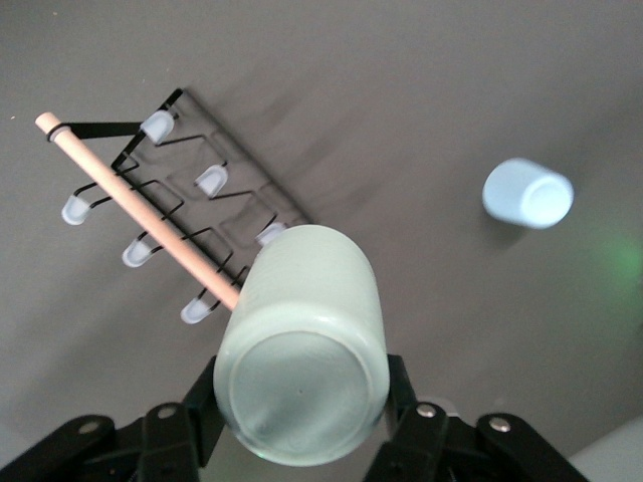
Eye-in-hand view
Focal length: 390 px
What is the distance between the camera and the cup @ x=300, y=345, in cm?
~12 centimetres
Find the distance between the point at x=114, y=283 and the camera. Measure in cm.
~51 centimetres
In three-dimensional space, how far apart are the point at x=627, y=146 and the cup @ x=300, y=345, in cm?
~56 centimetres
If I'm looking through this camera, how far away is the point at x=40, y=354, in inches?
~21 inches
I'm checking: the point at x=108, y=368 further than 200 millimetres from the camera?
yes
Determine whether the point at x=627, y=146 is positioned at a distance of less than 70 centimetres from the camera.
yes
